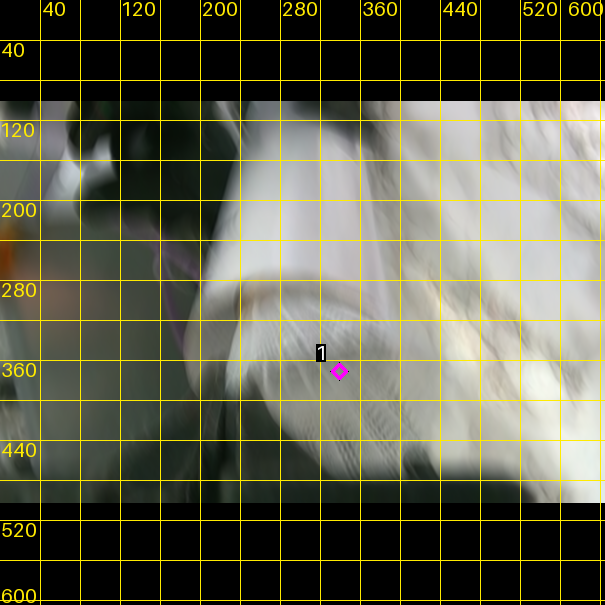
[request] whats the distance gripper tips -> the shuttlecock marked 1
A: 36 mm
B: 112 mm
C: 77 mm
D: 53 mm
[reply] A
